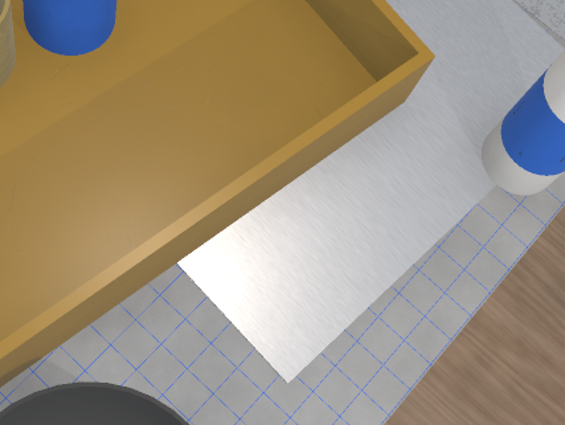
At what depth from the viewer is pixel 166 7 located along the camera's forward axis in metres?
0.808

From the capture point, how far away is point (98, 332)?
715mm

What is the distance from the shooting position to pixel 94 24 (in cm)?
74.7

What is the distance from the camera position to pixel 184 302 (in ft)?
2.408

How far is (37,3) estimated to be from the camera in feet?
2.361
